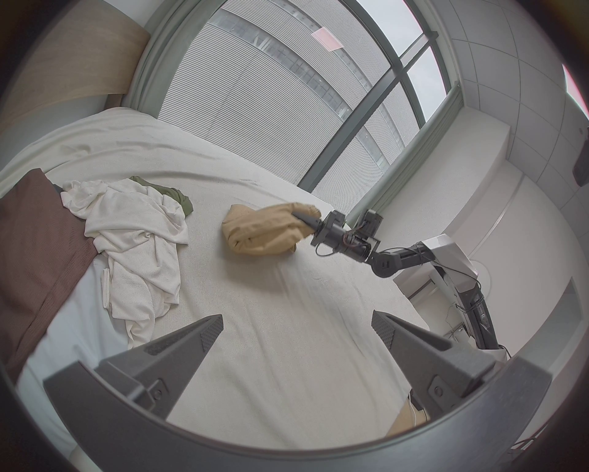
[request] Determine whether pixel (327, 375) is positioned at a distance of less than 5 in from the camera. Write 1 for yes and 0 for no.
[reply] 0
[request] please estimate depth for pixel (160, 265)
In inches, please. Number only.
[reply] 7
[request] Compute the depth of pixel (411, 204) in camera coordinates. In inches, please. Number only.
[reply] 66
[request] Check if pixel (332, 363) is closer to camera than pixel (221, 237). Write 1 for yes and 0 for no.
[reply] 1
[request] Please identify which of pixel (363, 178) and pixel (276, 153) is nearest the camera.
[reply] pixel (276, 153)
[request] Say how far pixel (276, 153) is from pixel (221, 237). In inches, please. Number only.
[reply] 43
